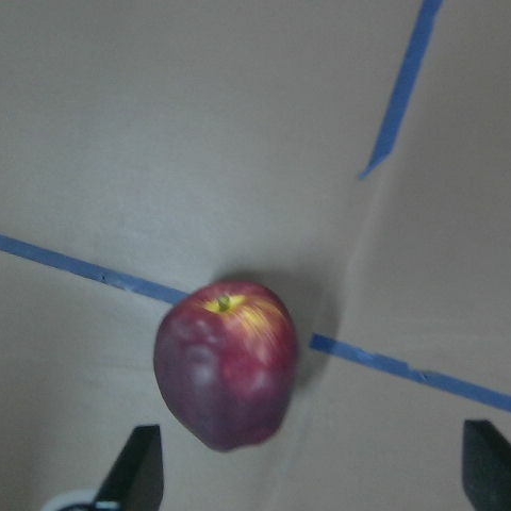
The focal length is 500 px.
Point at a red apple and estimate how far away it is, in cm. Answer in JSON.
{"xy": [226, 351], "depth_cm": 24.0}
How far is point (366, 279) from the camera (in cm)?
28.4
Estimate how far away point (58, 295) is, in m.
0.31
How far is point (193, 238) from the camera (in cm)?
29.2
